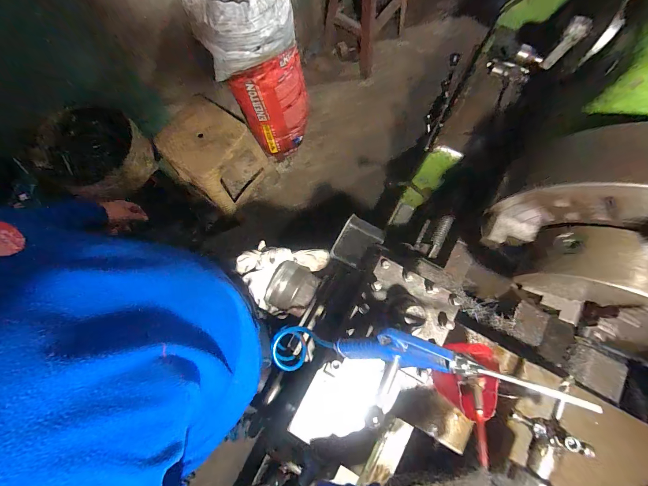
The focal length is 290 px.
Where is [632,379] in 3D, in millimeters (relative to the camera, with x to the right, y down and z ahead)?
(1390, 617, 1321)

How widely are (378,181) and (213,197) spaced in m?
0.869

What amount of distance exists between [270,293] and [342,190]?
1.124 metres

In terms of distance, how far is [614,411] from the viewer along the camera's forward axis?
1.796 ft

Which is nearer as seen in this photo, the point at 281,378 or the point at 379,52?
the point at 281,378

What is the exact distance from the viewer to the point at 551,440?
410mm

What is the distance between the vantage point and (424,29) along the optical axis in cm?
174.3

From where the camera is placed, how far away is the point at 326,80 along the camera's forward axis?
1.931 m

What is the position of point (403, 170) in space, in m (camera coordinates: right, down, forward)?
(0.437, -0.398, 1.608)

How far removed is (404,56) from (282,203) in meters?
1.203

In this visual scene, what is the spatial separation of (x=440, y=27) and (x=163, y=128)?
1.665 metres

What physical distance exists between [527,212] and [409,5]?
5.798 ft

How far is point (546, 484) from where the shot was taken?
0.390 meters

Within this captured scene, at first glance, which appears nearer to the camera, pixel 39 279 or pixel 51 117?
pixel 39 279

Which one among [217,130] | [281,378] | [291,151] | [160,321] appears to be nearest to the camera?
[160,321]

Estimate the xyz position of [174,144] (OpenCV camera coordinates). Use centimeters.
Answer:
(-60.4, -39.9, 118.7)

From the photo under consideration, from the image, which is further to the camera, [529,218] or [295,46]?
[295,46]

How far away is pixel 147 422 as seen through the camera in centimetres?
23.5

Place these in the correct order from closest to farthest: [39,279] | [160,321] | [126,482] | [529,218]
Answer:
[126,482], [39,279], [160,321], [529,218]

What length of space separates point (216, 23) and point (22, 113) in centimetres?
63.7

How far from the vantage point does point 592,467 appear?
0.525 m

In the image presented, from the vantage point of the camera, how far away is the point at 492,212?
0.515 meters

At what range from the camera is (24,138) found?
2.614ft
